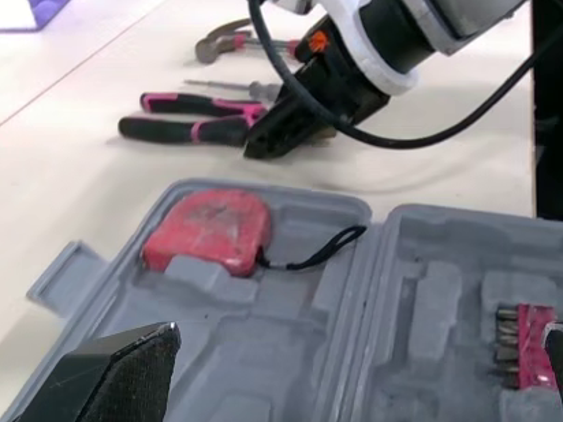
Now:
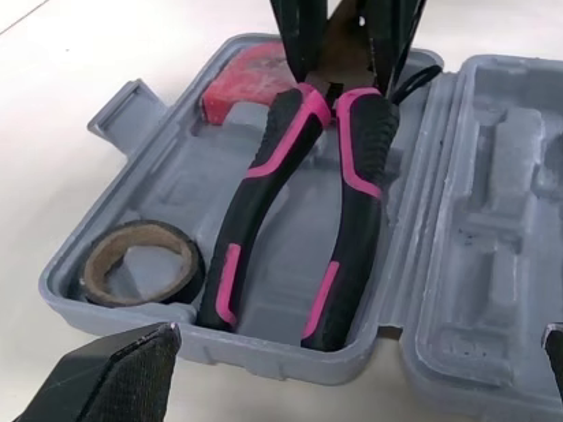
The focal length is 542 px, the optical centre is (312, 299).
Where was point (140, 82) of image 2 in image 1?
[81, 243]
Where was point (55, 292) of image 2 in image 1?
out of view
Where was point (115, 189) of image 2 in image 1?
[52, 356]
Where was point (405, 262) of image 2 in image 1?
out of view
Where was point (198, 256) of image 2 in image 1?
out of view
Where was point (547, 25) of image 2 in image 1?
[472, 159]
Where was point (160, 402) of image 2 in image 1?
on the gripper
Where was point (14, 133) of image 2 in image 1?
out of view
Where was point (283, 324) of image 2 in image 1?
out of view
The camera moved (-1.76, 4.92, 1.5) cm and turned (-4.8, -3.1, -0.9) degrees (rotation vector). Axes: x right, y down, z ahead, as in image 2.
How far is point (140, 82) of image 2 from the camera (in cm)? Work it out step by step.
Same point in image 1: (81, 243)
Lens distortion: small
With the camera's turn undone = (81, 243) rotated by (4.8, 3.1, 0.9) degrees = (114, 195)
Parallax in y = 195 - 82 = 113 px
Pixels from centre = 195 - 299 = -104 px
Depth = (focal length * move down - pixels from centre * move ahead) / parallax = (542 * 4.92 - (-104) * 1.5) / 113 = (2666.64 - (-156)) / 113 = 2822.64 / 113 = 25.0 cm
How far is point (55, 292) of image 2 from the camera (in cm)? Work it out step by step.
Same point in image 1: out of view, so can't triangulate
Depth ~ 19.2 cm
